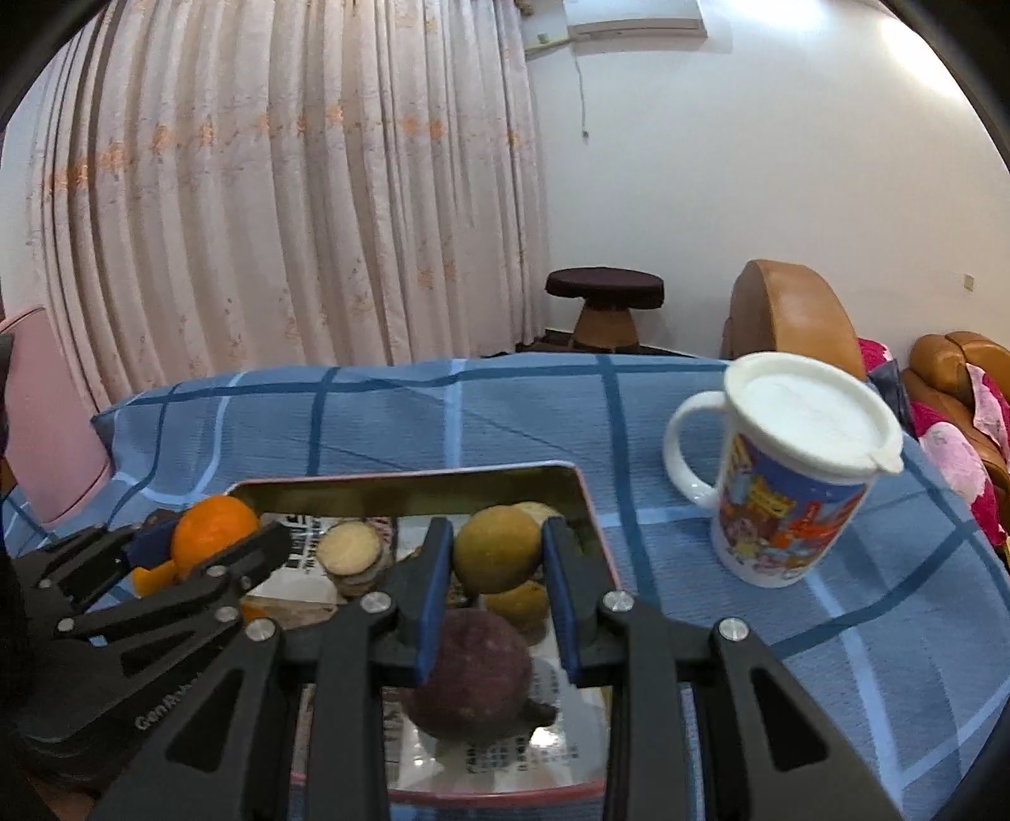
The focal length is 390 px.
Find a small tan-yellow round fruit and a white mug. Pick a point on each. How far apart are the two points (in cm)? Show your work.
Small tan-yellow round fruit: at (496, 551), depth ≈ 10.6 cm
White mug: at (812, 437), depth ≈ 11.6 cm
Gap in the image plane ≈ 13.1 cm
Depth gap = 11.6 − 10.6 = 1.0 cm
Total distance = √(gap in the image plane² + depth gap²) = √(13.1² + 1.0²) = 13.1 cm
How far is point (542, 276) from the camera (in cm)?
233.3
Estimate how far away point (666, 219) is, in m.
1.843
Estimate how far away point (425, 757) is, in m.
0.109
